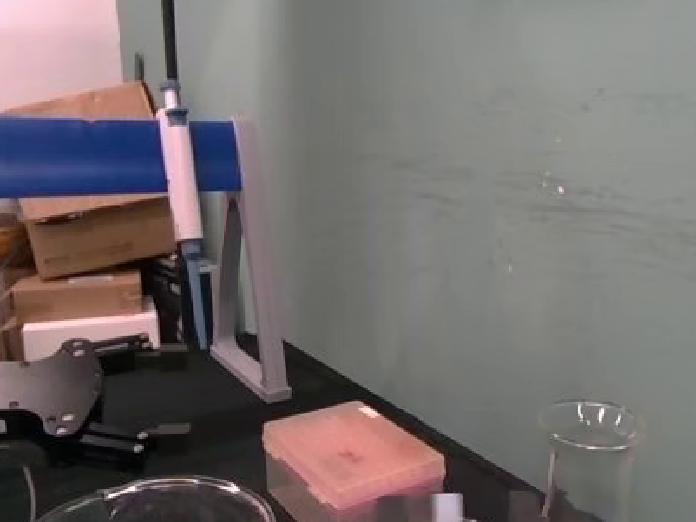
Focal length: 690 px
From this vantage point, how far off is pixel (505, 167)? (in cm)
87.9 cm
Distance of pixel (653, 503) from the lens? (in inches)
28.6 in
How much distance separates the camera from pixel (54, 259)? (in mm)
1844 mm
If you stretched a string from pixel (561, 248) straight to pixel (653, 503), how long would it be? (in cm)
31.0 cm
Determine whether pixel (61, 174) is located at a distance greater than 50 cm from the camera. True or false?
true
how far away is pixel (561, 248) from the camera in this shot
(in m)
0.809 m
